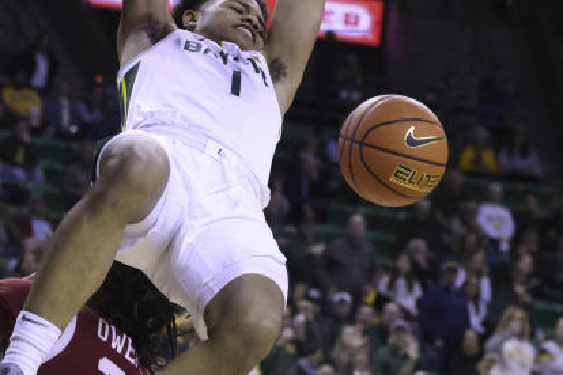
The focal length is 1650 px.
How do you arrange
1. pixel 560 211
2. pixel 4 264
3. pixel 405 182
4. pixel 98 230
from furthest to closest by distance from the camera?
1. pixel 560 211
2. pixel 4 264
3. pixel 405 182
4. pixel 98 230

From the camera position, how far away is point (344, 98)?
19.6 metres

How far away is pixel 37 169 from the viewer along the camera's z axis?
15670 mm

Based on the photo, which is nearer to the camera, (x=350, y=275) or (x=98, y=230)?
(x=98, y=230)

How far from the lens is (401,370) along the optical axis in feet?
44.5

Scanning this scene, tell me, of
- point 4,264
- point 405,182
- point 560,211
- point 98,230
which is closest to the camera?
point 98,230

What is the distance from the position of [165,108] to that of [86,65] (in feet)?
49.8

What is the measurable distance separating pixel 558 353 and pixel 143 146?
10.8 meters

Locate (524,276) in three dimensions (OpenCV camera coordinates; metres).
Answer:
(2.42, 0.89, 16.51)

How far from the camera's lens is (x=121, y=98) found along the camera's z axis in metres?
5.07

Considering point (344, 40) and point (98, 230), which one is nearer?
point (98, 230)

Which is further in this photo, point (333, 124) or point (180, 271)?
point (333, 124)

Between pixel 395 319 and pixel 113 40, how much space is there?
6553mm

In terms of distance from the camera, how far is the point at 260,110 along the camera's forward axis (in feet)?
16.3

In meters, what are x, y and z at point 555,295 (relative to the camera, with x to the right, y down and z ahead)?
(2.81, 1.11, 16.97)

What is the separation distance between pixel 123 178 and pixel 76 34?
1571 cm

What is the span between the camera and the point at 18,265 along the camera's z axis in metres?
13.1

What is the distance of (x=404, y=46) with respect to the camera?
21.8m

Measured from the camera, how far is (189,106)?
4822 millimetres

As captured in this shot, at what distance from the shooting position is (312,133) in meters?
18.3

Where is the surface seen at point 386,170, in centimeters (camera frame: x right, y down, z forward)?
(35, -6, 545)

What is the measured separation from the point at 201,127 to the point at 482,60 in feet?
57.2

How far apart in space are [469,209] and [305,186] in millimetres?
1802
